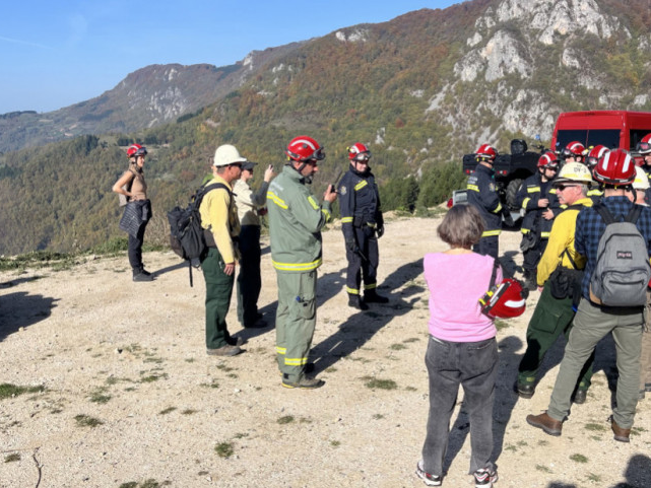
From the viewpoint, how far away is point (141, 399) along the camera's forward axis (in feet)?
15.2

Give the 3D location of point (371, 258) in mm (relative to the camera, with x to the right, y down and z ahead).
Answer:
(600, 186, 6943)

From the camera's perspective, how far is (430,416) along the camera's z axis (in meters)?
3.16

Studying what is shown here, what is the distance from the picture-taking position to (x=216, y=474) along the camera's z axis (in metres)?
3.51

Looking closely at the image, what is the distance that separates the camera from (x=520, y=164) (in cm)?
1131

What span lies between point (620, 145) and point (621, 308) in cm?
862

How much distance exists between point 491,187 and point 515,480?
4191 mm

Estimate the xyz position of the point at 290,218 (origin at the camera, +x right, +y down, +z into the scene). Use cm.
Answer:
(-30, -22, 458)

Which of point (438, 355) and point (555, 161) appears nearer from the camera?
point (438, 355)

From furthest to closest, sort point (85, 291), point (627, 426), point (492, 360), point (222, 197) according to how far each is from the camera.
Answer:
1. point (85, 291)
2. point (222, 197)
3. point (627, 426)
4. point (492, 360)

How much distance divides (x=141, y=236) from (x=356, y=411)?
5.21 metres

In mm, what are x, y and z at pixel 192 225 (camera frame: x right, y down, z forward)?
(-1271, -175, 5091)

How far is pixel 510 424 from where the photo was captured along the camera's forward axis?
161 inches

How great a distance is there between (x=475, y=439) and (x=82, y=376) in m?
3.78

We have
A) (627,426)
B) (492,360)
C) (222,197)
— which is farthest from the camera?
(222,197)

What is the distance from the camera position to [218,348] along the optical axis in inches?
218

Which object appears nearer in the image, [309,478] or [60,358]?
[309,478]

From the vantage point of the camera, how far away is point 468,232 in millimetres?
2830

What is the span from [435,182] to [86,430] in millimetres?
39764

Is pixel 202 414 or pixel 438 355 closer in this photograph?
pixel 438 355

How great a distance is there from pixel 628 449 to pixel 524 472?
880 millimetres

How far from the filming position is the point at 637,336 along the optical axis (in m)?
3.57

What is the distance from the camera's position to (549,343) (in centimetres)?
436
